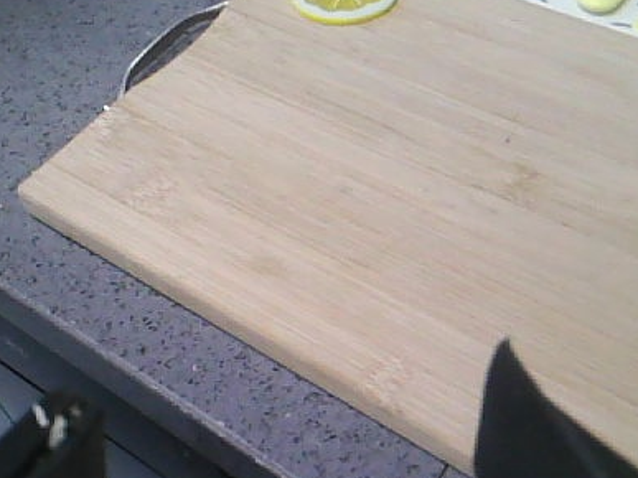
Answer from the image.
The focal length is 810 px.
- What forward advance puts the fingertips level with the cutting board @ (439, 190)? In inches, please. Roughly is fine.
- roughly 9 inches
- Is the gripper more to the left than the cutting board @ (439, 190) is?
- yep
